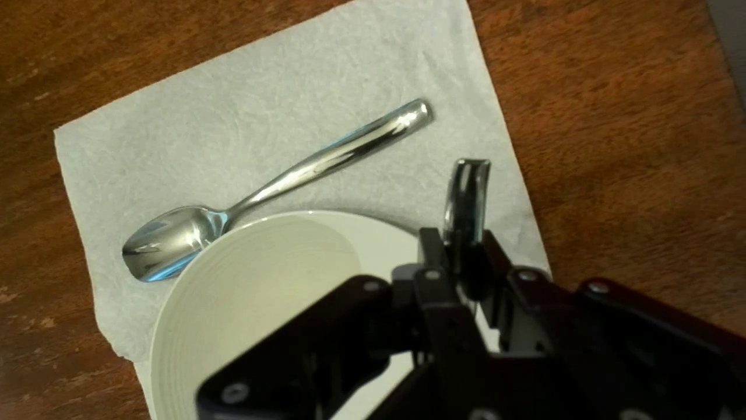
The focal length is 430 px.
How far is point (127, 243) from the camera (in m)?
0.27
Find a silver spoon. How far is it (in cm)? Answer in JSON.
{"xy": [326, 160], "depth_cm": 25.0}
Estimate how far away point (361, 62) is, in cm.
24.9
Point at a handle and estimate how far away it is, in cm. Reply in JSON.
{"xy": [467, 195], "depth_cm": 16.1}
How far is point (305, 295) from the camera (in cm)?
26.0
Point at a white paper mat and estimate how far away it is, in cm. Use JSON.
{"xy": [263, 111], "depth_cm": 26.3}
